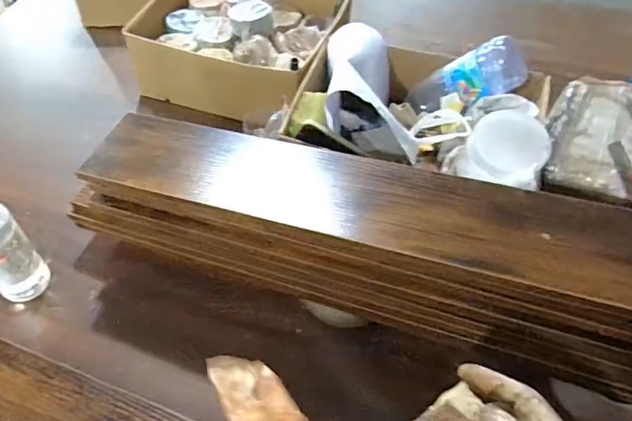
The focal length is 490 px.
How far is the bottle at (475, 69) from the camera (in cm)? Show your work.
Edges: (416, 111), (522, 53)
True size ≈ 17.2 cm
Size in the image = sqrt((522 - 416)^2 + (111 - 53)^2) = 121 px
Distance from the camera = focal length * true size / size in the image = 490 * 17.2 / 121 = 69.7 cm
